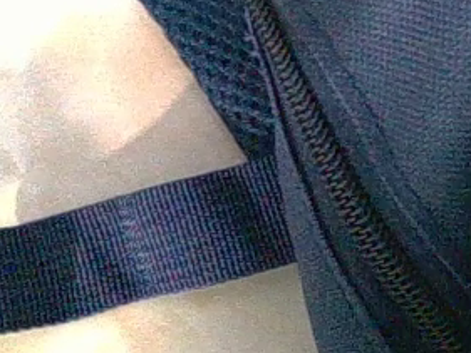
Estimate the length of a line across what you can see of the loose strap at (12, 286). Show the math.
Actual size ~ 2.3 cm
Endpoints: (0, 229), (22, 331)
Size in the image = sqrt((22 - 0)**2 + (331 - 229)**2) = 104 px
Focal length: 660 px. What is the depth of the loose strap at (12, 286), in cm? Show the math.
Depth = focal length * actual size / size in the image = 660 * 2.3 / 104 = 14.6 cm
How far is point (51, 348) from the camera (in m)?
0.146
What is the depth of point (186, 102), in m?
0.163
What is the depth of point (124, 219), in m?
0.150
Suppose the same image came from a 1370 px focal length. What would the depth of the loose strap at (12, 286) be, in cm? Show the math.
Depth = focal length * actual size / size in the image = 1370 * 2.3 / 104 = 30.3 cm
